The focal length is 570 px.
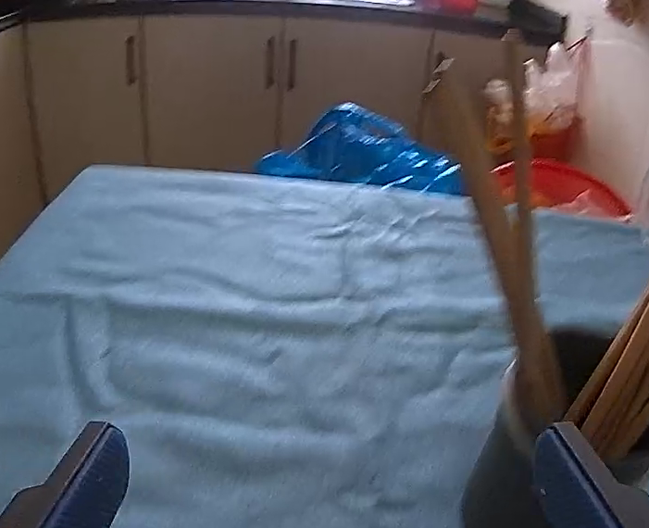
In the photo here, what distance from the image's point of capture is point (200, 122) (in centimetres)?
146.7

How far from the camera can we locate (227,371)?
347 mm

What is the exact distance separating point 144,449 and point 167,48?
1.294 metres

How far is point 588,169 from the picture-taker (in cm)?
115.1

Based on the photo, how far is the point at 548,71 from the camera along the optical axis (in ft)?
3.644

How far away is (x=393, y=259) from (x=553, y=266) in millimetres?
149

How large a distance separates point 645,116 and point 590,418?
0.896 metres

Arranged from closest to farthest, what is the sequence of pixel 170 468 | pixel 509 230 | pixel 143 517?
pixel 509 230, pixel 143 517, pixel 170 468

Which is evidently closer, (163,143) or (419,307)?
(419,307)

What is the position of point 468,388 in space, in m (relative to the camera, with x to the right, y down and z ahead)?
(0.092, 0.080, 0.351)

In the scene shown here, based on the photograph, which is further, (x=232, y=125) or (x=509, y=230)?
(x=232, y=125)

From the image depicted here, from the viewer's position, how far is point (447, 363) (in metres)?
0.369

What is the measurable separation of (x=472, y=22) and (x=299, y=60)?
0.448 meters

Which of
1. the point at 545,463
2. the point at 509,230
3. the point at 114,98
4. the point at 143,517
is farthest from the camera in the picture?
the point at 114,98

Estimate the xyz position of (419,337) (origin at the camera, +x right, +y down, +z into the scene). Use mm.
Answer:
(66, 51, 391)

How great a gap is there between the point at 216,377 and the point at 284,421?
0.176ft

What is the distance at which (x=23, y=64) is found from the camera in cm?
135.3

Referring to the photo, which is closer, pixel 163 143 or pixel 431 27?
pixel 431 27

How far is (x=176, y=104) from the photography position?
144.0 centimetres

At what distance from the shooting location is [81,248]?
0.444 m

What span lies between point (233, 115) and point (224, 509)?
1.308 metres

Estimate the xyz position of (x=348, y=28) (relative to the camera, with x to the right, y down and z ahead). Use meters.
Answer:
(0.058, -0.583, 1.326)

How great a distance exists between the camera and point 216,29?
133.1 centimetres
